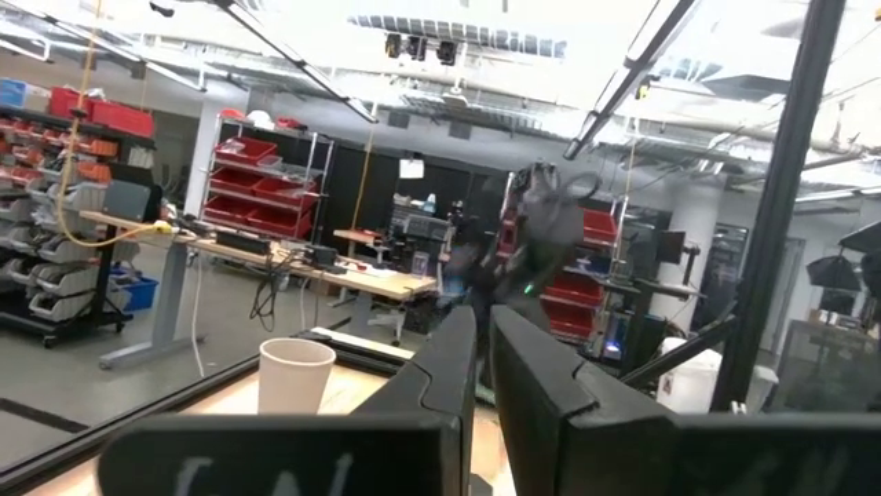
How big is the sideways gap from the hand to the white paper cup, and which way? Reply in plain English. Best guess: 182 millimeters left.
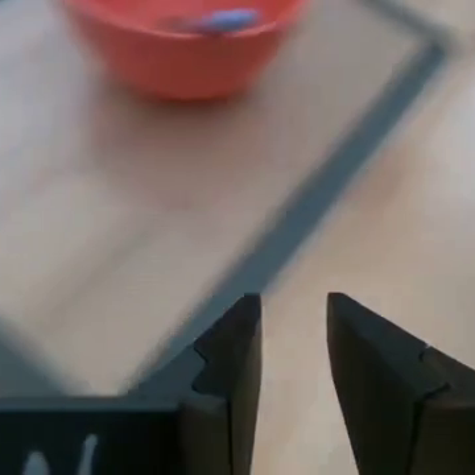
How big is the sideways gap from the hand to the red plastic bowl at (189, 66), and which way? Reply in plain English. Best guess: 46 millimeters left.
